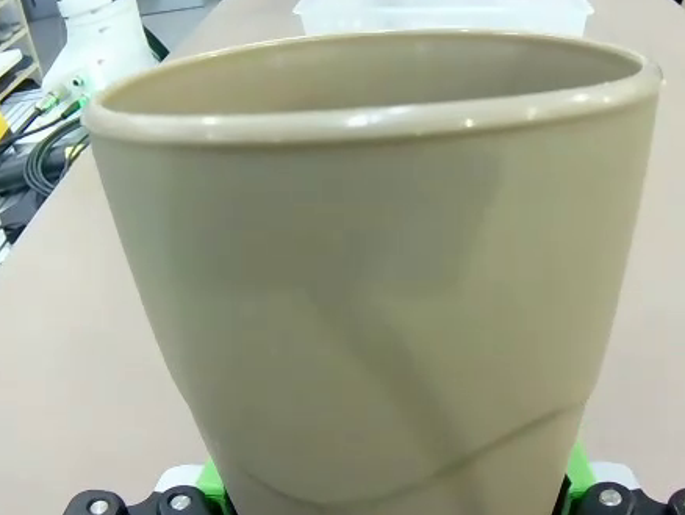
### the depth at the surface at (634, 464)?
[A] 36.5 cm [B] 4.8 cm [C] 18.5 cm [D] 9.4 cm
C

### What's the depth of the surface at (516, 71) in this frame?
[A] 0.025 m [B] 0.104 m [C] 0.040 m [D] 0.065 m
B

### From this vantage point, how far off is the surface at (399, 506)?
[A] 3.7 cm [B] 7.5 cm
B

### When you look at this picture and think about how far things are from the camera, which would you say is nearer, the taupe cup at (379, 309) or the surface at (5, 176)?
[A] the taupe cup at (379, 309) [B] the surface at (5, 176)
A

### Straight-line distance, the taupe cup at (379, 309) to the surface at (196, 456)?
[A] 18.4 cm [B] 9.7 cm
A

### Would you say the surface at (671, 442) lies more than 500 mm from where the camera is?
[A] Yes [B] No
B

